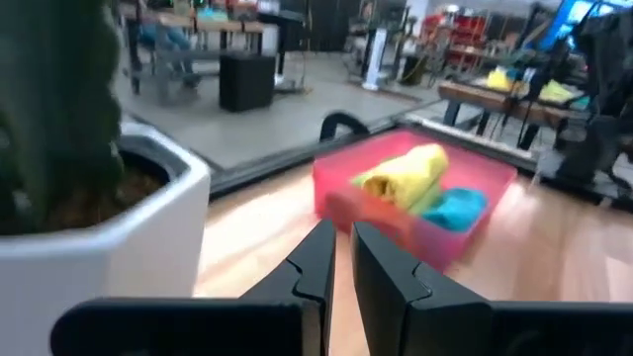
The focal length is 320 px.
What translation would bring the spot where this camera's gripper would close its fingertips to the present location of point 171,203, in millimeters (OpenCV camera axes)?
(-77, -9, 34)

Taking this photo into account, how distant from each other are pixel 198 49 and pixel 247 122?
935mm

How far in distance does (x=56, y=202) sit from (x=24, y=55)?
63 mm

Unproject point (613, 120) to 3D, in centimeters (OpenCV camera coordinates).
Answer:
(40.3, -8.3, 43.3)

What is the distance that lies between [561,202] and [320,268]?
61.0 centimetres

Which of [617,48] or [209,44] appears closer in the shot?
[617,48]

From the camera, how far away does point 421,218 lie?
0.296m

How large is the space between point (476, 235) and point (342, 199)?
0.189 meters

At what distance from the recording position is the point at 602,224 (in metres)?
0.477

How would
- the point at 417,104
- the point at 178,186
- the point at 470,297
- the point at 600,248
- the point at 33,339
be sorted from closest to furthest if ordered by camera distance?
the point at 470,297, the point at 33,339, the point at 178,186, the point at 600,248, the point at 417,104

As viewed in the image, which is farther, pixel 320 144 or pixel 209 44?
pixel 209 44

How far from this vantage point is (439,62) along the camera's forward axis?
14.362 ft

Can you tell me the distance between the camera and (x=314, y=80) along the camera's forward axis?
4.387 meters

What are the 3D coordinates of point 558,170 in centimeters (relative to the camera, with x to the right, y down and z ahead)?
(42.6, -1.8, 56.5)

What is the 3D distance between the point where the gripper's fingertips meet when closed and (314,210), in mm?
290

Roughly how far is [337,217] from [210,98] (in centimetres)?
326.4

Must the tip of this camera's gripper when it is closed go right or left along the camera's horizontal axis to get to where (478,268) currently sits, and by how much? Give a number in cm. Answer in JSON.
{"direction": "right", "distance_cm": 16.4}

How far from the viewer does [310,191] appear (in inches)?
17.23

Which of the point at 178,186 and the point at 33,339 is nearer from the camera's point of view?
the point at 33,339

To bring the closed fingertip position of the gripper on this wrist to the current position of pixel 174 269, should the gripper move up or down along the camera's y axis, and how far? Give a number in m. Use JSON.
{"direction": "down", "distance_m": 0.027}

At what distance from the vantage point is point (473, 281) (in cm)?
32.8

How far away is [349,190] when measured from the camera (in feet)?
1.113

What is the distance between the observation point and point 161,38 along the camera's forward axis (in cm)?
280.2

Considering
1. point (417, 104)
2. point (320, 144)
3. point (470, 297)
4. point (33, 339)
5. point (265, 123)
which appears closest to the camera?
point (470, 297)

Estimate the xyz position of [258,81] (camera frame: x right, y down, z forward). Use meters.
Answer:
(-0.616, -1.009, 3.253)

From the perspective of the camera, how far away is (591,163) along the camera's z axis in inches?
20.24

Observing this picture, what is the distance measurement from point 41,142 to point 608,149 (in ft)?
2.055
